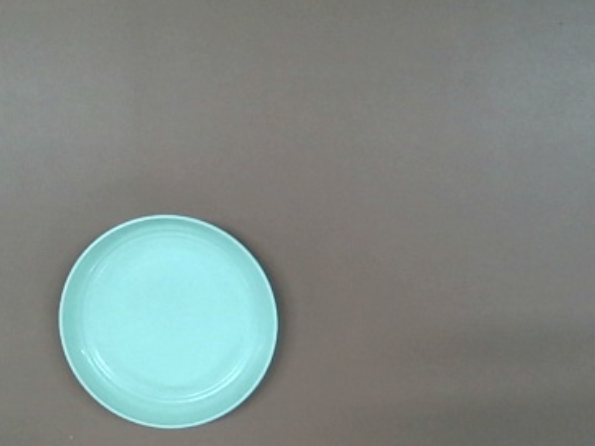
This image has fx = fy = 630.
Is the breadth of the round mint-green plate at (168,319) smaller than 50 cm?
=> yes
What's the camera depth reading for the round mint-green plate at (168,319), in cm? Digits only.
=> 58.8
